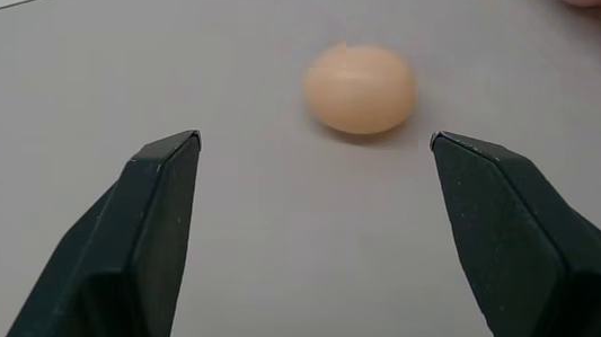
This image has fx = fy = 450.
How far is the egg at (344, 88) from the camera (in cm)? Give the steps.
Real size ≈ 4.7 cm
Edge pixels: (304, 87), (416, 92)
Size in pixels = √((416 - 304)² + (92 - 87)²) = 112 px
Depth = focal length · real size / size in pixels = 450 · 4.7 / 112 = 18.9 cm
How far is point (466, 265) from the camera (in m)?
0.088
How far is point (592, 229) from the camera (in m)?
0.064
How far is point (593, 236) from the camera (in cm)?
6.3
